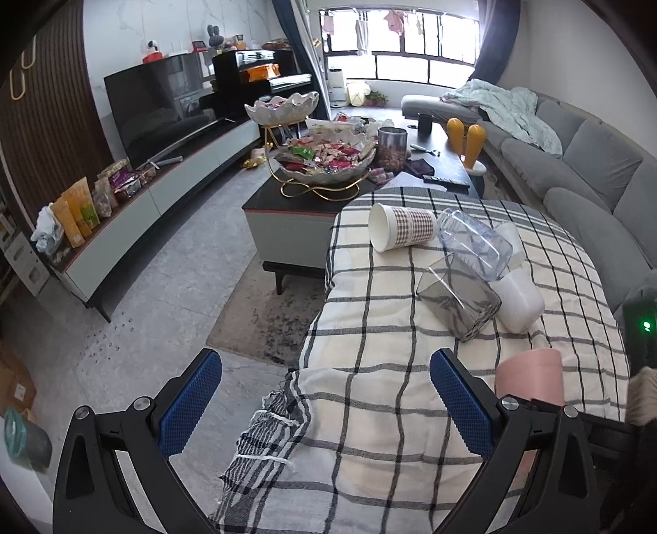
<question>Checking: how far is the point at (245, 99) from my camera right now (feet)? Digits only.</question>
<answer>6.0</answer>
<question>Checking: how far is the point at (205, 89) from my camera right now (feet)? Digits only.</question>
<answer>5.2</answer>
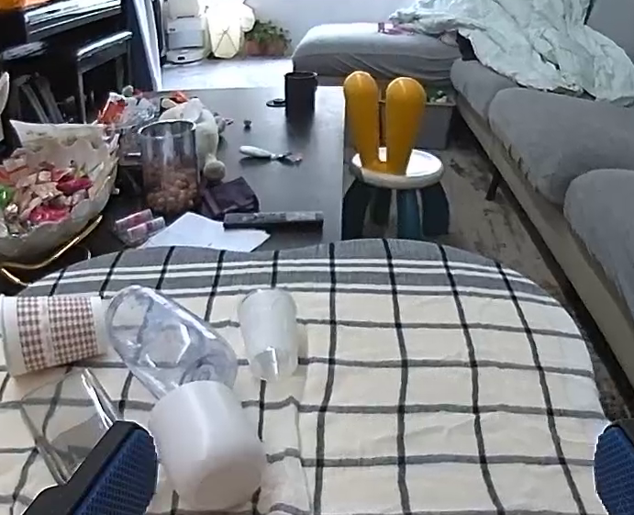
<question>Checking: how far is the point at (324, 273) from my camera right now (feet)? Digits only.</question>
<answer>2.0</answer>
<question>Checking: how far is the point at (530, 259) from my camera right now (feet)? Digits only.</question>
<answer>5.3</answer>
